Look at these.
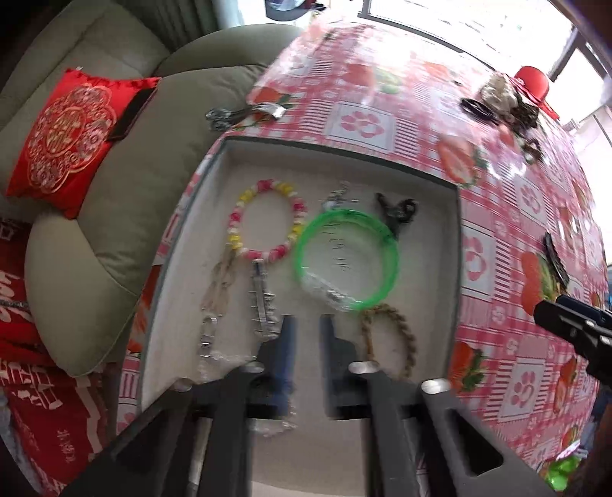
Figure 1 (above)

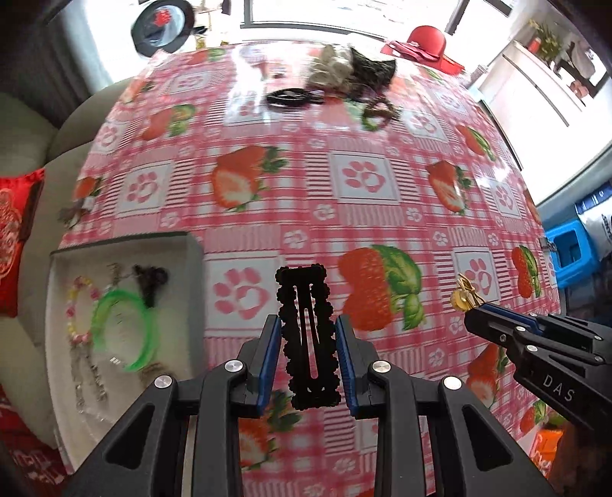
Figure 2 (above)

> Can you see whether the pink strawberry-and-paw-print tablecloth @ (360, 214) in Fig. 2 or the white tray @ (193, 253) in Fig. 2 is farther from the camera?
The pink strawberry-and-paw-print tablecloth
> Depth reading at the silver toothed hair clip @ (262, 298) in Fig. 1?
Around 172 millimetres
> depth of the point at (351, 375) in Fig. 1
Around 71 millimetres
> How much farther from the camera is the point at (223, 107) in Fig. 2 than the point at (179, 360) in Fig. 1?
109 millimetres
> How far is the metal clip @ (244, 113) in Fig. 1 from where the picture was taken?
Around 234 millimetres
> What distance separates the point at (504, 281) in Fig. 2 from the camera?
Around 227 millimetres
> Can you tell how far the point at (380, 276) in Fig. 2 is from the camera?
Around 213 millimetres
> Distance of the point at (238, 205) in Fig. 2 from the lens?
Around 221 millimetres
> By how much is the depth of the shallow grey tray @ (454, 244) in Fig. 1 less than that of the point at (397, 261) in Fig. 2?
56 millimetres
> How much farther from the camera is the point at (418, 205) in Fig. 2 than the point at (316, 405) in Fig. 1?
92 millimetres
